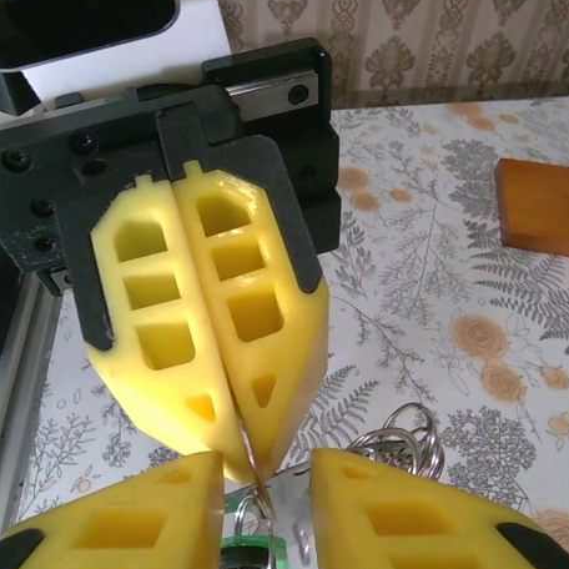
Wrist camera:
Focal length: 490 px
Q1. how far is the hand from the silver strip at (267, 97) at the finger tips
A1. 3.9 inches away.

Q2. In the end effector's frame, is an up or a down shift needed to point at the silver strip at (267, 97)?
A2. Shift up.

